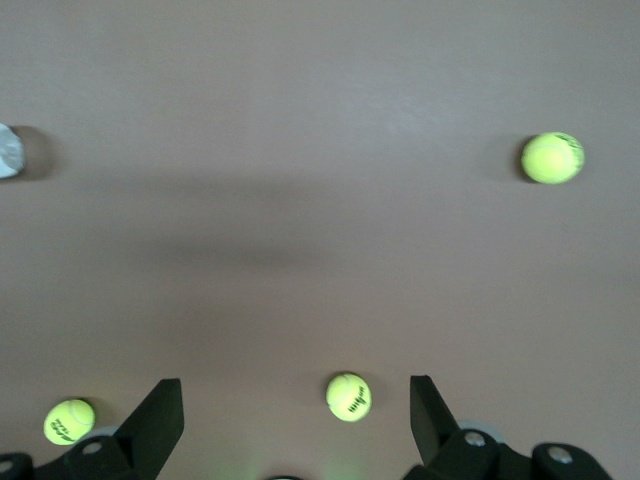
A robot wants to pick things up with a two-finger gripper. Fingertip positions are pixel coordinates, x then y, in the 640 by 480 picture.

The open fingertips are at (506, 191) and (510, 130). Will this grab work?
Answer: No

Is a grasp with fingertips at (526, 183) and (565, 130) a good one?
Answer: Yes

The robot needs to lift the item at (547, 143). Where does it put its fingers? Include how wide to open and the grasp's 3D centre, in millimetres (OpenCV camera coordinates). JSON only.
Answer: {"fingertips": [[540, 189], [555, 125]], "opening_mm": 85, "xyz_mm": [303, -112, 517]}

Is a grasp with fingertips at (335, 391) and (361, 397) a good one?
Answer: No

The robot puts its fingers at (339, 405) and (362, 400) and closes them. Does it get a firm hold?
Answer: No

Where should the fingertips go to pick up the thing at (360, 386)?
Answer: [[321, 395], [375, 393]]

